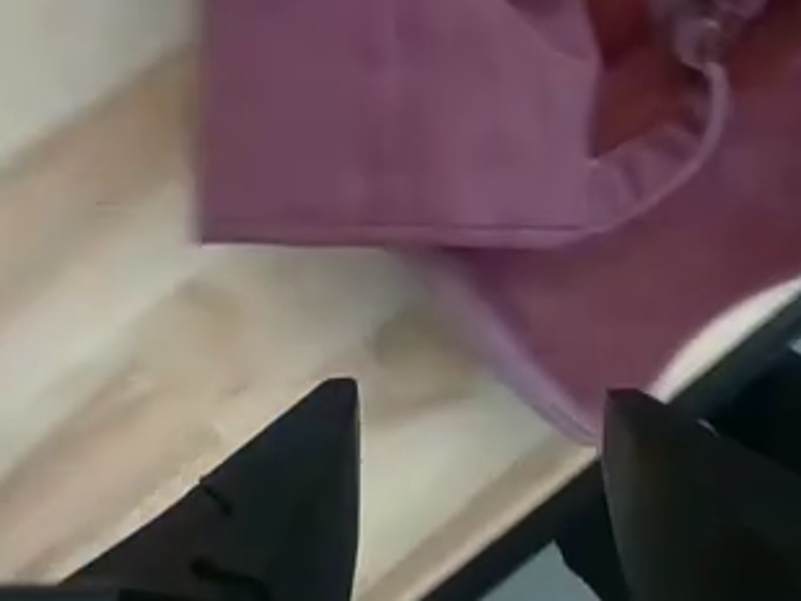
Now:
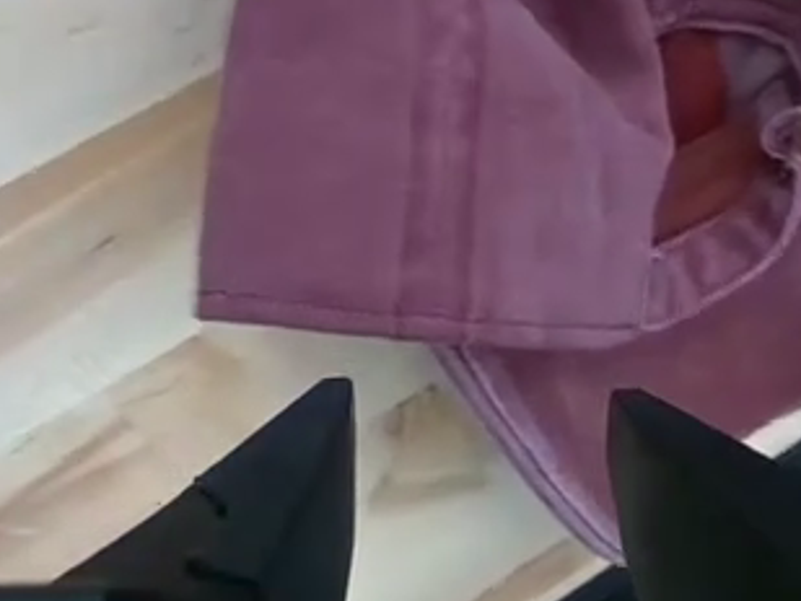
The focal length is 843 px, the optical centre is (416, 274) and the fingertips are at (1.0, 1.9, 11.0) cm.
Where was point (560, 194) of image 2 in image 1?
[501, 115]
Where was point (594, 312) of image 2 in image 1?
[542, 215]
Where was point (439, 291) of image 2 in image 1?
[401, 202]
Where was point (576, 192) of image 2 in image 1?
[515, 113]
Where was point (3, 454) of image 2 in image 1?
[31, 400]
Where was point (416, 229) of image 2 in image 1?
[376, 152]
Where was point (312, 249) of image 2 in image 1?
[287, 178]
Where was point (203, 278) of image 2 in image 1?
[196, 209]
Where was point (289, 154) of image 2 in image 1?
[258, 96]
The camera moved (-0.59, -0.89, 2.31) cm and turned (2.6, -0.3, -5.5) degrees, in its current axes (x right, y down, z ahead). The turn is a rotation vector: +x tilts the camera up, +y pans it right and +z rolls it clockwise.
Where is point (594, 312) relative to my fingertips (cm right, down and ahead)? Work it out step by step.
In image 1: (542, 215)
Lens distortion: small
With the camera's turn undone = (542, 215) rotated by (-2.6, 0.3, 5.5) degrees = (550, 266)
Disparity in y = 266 − 312 = -46 px
Pixels from centre = 266 − 274 = -8 px
Depth = (focal length × move down − pixels from centre × move ahead) ÷ disparity = (843 × (-0.89) − (-8) × 2.31) ÷ (-46) = (-750.27 − (-18.48)) ÷ (-46) = -731.79 ÷ (-46) = 15.9 cm
Right of the camera = (x − centre x) × depth ÷ focal length = (594 − 416) × 15.9 ÷ 843 = 3.4 cm
Down from the camera = (y − centre y) × depth ÷ focal length = (312 − 274) × 15.9 ÷ 843 = 0.7 cm
From the fingertips = (right, down, depth) − fingertips = (3.4, 0.7, 15.9) − (1.0, 1.9, 11.0) = (2.4, -1.2, 4.9) cm
Would the fingertips close on that exact spot? no
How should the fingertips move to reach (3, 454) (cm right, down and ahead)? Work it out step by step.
In image 1: (31, 400)
Lens distortion: small
With the camera's turn undone = (31, 400) rotated by (-2.6, 0.3, 5.5) degrees = (22, 401)
Disparity in y = 401 − 454 = -53 px
Pixels from centre = 401 − 274 = 127 px
Depth = (focal length × move down − pixels from centre × move ahead) ÷ disparity = (843 × (-0.89) − 127 × 2.31) ÷ (-53) = (-750.27 − 293.37) ÷ (-53) = -1043.64 ÷ (-53) = 19.7 cm
Right of the camera = (x − centre x) × depth ÷ focal length = (3 − 416) × 19.7 ÷ 843 = -9.7 cm
Down from the camera = (y − centre y) × depth ÷ focal length = (454 − 274) × 19.7 ÷ 843 = 4.2 cm
From the fingertips = (right, down, depth) − fingertips = (-9.7, 4.2, 19.7) − (1.0, 1.9, 11.0) = (-10.7, 2.3, 8.7) cm
Would the fingertips close on that exact spot? no
